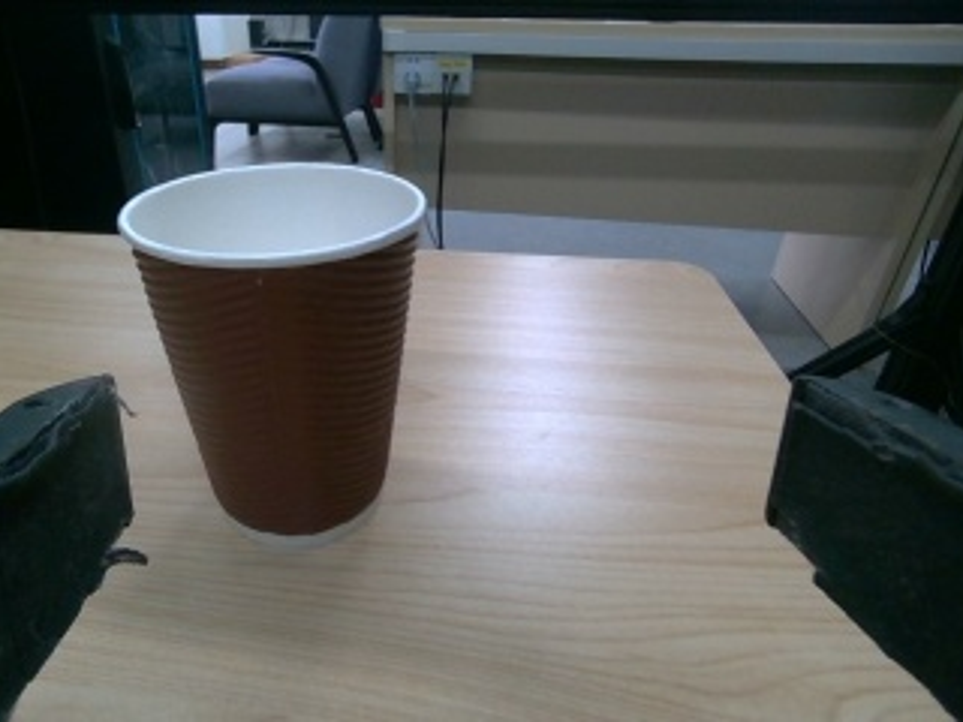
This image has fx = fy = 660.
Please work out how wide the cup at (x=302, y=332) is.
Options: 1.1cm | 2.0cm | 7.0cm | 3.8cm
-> 7.0cm
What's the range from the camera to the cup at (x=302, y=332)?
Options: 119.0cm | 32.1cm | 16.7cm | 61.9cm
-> 16.7cm
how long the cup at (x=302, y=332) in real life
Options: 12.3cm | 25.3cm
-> 12.3cm
